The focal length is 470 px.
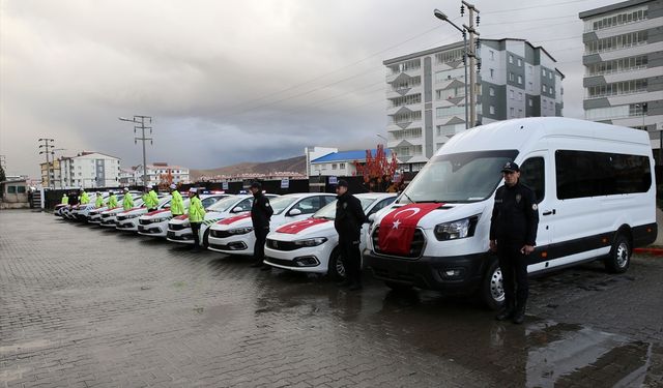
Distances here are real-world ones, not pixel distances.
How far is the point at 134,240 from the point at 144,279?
7560 millimetres

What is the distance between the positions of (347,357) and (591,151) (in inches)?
221

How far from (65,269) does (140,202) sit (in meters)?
12.6

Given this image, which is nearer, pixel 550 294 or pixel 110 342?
pixel 110 342

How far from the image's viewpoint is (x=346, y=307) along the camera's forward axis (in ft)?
21.6

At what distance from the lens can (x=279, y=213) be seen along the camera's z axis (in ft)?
35.9

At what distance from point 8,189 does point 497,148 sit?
5975 cm

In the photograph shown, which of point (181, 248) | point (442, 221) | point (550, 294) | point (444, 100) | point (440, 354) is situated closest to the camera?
point (440, 354)

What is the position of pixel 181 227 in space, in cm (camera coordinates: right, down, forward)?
(-419, 93, 1315)

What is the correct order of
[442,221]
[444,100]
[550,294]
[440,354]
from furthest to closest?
[444,100]
[550,294]
[442,221]
[440,354]

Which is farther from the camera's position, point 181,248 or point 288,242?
point 181,248

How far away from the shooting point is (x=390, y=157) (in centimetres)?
7931

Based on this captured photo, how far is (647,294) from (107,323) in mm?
7549

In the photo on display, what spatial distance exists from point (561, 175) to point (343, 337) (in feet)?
13.6

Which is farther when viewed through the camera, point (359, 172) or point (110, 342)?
point (359, 172)

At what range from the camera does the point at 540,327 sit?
216 inches

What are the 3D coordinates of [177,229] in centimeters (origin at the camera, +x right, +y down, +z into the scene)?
(-434, 99, 1326)

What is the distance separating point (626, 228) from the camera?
8.37 metres

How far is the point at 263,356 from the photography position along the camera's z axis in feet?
15.5

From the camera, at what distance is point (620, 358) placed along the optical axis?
4.52 meters

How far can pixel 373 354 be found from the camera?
15.5ft

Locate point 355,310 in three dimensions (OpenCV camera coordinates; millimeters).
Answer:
(331, 1593, 6395)

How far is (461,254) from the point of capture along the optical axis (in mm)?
5805
